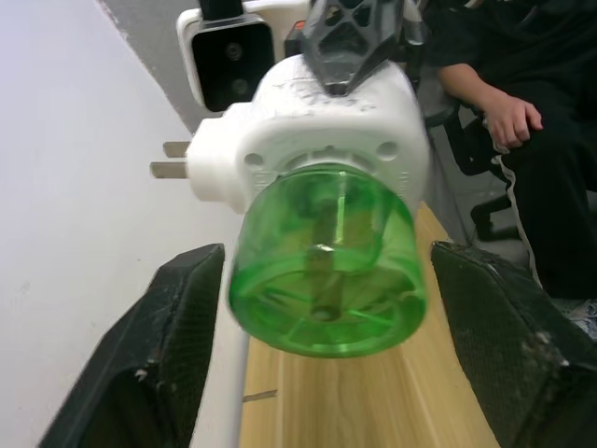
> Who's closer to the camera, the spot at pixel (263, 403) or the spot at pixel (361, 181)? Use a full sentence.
Between the spot at pixel (263, 403) and the spot at pixel (361, 181), the lens is nearest to the spot at pixel (361, 181).
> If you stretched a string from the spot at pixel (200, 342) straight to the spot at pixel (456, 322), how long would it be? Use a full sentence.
Measured point to point, the spot at pixel (200, 342) and the spot at pixel (456, 322) are 6.1 centimeters apart.
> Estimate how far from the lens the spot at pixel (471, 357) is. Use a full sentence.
The spot at pixel (471, 357) appears at a camera distance of 8.2 centimeters.
